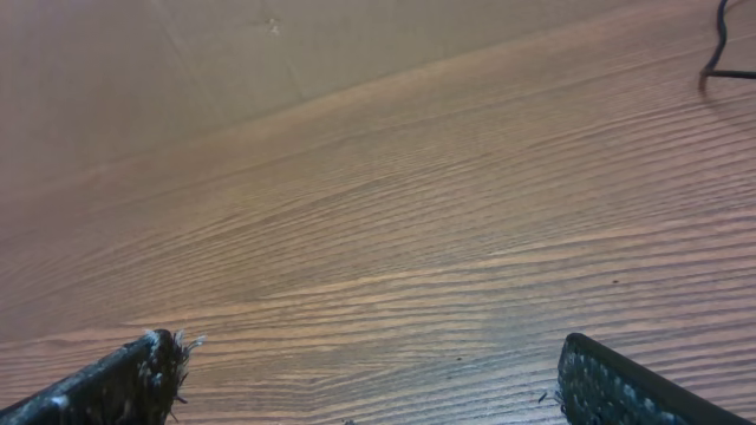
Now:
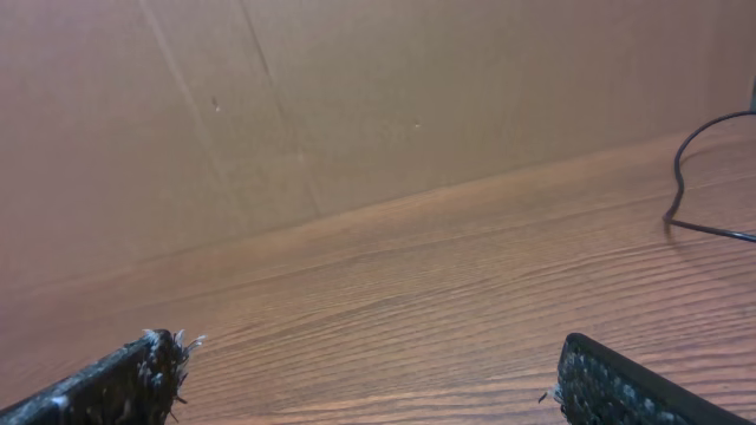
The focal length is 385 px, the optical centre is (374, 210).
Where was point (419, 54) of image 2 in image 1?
out of view
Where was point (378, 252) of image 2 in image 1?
[368, 132]
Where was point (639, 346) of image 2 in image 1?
[662, 213]
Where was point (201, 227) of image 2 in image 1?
[173, 118]
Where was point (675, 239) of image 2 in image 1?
[710, 97]
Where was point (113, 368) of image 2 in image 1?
on the gripper
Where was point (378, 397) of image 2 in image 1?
[370, 278]
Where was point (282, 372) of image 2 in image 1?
[267, 259]
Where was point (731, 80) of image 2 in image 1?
out of view
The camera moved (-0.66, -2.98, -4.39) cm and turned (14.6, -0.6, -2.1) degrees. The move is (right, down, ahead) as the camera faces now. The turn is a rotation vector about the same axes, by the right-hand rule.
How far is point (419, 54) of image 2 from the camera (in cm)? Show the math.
Match in image 1: out of view, so can't triangulate
Depth by eye ~ 54.8 cm
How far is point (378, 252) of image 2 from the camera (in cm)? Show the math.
Match in image 1: (368, 132)
Lens distortion: small
Corrected for the turn = (368, 132) rotated by (-14.6, 0.6, 2.1) degrees = (373, 231)
Shift in y = 231 - 252 = -21 px
Pixels from centre = 231 - 210 = 21 px
Depth = (focal length * move down - pixels from centre * move ahead) / shift = (385 * (-2.98) - 21 * (-4.39)) / (-21) = (-1147.3 - (-92.19)) / (-21) = -1055.11 / (-21) = 50.2 cm
